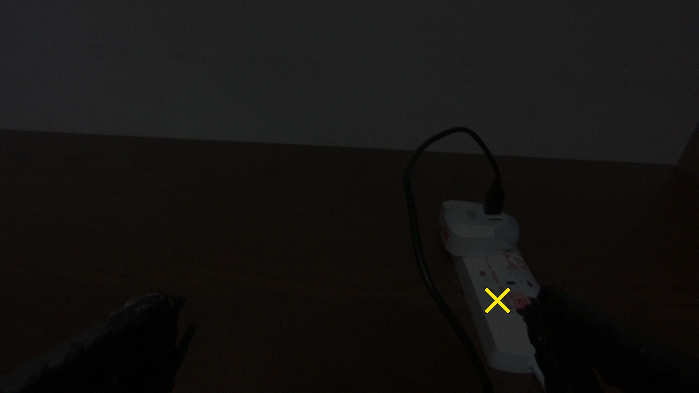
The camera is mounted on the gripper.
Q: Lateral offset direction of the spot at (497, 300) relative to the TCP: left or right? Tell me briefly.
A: Should be right.
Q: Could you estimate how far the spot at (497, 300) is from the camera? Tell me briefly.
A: 29.5 centimeters from the camera.
